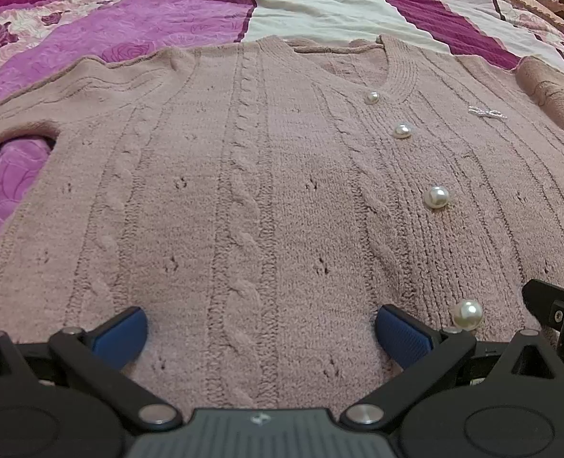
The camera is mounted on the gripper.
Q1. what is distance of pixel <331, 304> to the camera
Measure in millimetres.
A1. 147 millimetres

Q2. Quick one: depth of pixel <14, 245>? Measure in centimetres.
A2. 14.5 centimetres

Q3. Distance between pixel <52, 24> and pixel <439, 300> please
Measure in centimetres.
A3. 99.2 centimetres

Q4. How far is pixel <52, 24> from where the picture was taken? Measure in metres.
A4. 0.652 metres

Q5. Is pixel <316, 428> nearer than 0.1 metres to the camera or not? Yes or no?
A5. yes

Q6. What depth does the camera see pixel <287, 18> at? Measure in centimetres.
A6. 48.9 centimetres

